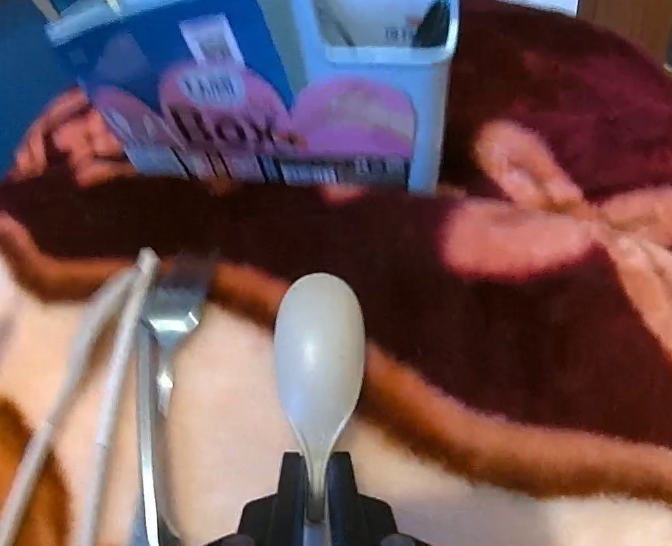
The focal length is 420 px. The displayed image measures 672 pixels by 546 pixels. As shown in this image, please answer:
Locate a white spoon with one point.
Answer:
[320,351]

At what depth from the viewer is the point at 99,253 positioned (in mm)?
197

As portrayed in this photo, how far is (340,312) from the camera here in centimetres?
13.2

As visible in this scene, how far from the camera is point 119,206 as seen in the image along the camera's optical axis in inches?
8.50

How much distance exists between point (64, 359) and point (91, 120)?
234mm

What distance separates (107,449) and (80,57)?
183mm

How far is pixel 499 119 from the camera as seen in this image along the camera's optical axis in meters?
0.22

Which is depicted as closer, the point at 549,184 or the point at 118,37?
the point at 118,37

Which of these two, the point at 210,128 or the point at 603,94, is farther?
the point at 603,94

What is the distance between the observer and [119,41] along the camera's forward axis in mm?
143

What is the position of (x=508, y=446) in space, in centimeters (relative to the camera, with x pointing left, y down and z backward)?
(-6.0, 5.6, -12.3)

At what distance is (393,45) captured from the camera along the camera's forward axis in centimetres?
18.6

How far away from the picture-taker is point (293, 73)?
0.15 meters

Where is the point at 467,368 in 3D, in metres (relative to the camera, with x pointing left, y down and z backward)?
(-0.047, 0.033, -0.140)

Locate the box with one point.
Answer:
(285, 92)

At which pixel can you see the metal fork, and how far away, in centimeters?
[169,323], 15.8 centimeters

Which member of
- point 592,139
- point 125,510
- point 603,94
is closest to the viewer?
point 125,510

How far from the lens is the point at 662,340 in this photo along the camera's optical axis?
135mm

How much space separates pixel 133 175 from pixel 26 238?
3.42 inches

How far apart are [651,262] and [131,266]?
0.25m
